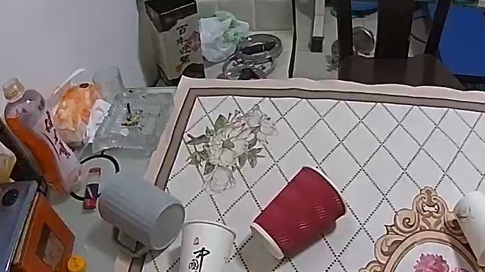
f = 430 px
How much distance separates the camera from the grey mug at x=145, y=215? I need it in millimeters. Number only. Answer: 551
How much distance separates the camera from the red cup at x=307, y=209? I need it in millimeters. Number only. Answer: 552
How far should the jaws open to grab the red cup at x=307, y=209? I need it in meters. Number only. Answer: 0.118
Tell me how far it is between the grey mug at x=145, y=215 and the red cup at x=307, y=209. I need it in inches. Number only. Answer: 8.5
